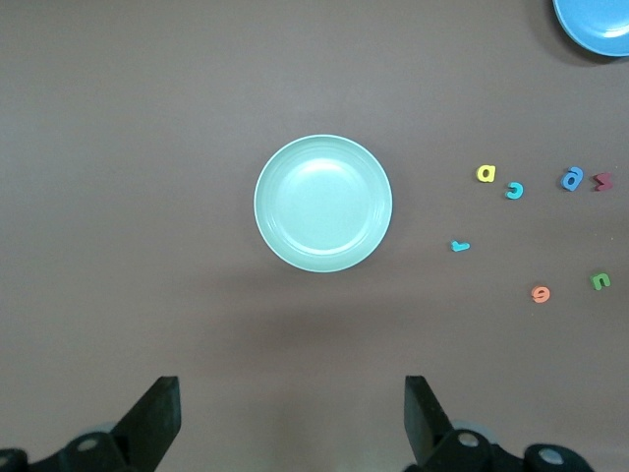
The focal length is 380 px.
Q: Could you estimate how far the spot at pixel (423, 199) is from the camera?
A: about 56.9 centimetres
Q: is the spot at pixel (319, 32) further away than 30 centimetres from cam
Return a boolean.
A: true
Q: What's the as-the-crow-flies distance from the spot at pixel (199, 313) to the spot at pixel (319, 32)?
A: about 45.1 centimetres
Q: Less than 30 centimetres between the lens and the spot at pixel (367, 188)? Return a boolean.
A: false
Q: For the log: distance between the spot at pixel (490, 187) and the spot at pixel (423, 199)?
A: about 10.3 centimetres
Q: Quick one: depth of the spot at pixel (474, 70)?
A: about 53.9 centimetres
